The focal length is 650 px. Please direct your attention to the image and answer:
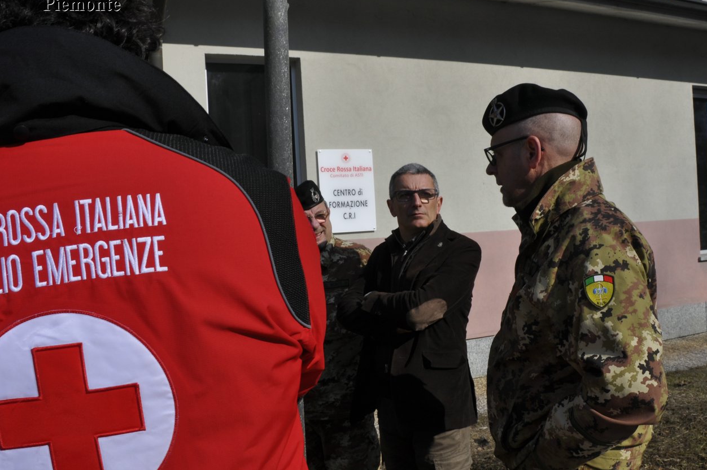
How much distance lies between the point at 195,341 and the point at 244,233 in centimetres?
19

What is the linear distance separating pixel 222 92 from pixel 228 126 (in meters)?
0.32

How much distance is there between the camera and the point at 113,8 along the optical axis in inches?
51.0

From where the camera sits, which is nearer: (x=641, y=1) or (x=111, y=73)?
(x=111, y=73)

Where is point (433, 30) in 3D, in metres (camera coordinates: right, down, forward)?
(0.88, -2.23, 7.12)

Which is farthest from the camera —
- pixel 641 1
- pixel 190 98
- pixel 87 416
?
pixel 641 1

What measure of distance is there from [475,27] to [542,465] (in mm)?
6236

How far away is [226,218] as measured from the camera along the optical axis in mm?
1071

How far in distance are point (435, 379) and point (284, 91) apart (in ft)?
5.34

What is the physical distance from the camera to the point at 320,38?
644 cm

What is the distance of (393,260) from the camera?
11.7ft

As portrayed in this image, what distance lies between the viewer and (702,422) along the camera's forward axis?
17.2 ft

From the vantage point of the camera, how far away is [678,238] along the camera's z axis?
9054mm

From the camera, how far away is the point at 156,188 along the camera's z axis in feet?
3.43

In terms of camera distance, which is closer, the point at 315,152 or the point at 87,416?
the point at 87,416

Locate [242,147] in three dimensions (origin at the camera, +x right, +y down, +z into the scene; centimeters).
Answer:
(-105, -83, 623)

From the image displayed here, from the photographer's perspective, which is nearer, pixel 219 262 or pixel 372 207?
pixel 219 262

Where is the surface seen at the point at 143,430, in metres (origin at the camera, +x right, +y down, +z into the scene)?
(-0.31, 0.29, 0.96)

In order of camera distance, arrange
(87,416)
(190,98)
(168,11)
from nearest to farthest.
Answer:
(87,416) < (190,98) < (168,11)

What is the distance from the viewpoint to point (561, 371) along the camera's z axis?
210 cm

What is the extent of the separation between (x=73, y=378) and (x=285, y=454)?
14.8 inches

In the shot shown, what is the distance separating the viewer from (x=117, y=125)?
3.55 ft

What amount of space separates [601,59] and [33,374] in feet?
28.3
